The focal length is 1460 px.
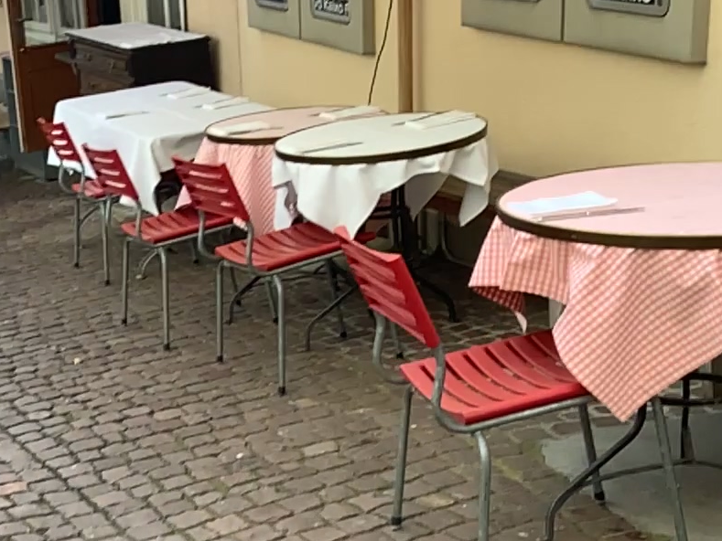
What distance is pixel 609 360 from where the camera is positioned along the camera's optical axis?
9.99ft

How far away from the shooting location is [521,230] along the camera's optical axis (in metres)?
3.20

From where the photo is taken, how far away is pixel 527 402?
2.99m

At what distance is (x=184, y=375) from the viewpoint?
4.94 m

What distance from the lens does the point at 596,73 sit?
16.9 ft

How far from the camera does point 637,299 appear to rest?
2998mm

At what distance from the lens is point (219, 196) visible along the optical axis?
15.6 feet

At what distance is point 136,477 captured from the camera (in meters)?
3.99

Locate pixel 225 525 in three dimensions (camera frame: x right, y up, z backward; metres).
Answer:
(-0.33, -0.64, -3.61)

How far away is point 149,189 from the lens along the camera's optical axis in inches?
194
